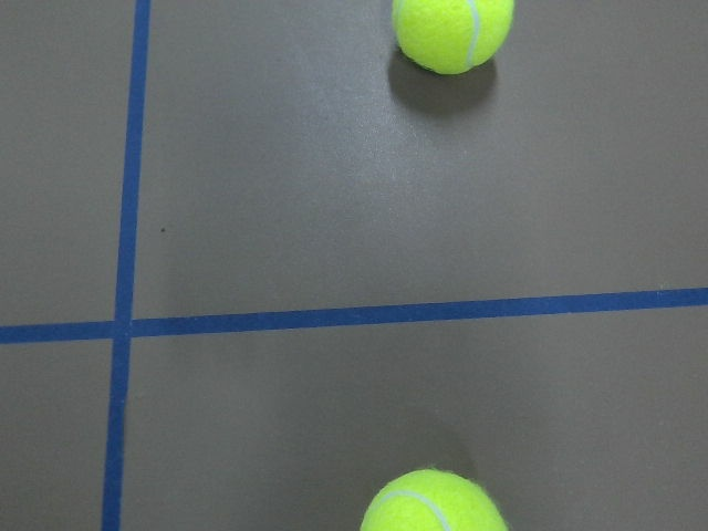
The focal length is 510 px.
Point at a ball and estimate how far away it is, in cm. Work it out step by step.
Position in the image: (448, 35)
Edge pixels: (397, 37), (506, 37)
Size in the image = 506 - 397 = 109 px
Actual size ~ 6.0 cm
Depth = focal length * actual size / size in the image = 510 * 6.0 / 109 = 28.1 cm
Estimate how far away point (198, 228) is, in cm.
28.9
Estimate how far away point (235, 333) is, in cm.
27.6
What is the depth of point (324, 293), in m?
0.282
